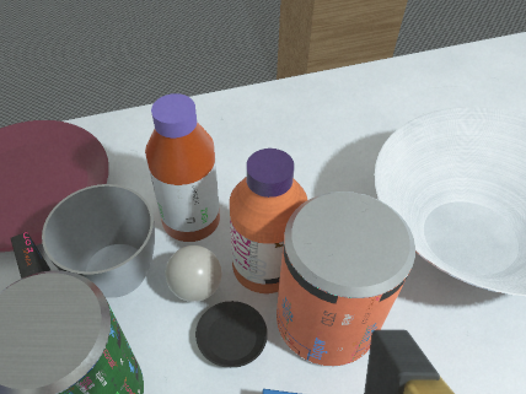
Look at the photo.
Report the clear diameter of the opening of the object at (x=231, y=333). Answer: 5 cm
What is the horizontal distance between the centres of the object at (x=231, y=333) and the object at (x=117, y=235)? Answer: 11 cm
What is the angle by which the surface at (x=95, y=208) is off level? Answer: 80°
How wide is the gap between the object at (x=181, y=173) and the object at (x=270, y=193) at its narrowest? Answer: 3 cm
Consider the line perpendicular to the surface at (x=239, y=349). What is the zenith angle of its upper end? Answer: 0°
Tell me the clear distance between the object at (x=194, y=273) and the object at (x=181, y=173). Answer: 2 cm
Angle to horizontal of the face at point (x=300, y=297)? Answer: 90°
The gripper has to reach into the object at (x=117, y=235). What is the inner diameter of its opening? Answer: 8 cm
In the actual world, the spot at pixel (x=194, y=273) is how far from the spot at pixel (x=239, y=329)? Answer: 6 cm
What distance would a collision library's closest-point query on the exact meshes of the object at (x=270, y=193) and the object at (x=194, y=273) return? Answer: 1 cm
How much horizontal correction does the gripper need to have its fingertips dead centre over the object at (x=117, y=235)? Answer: 19 cm
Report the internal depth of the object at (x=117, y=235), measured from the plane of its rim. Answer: 6 cm
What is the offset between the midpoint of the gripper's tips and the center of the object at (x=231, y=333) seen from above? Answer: 11 cm
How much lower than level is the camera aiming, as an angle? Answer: 50°
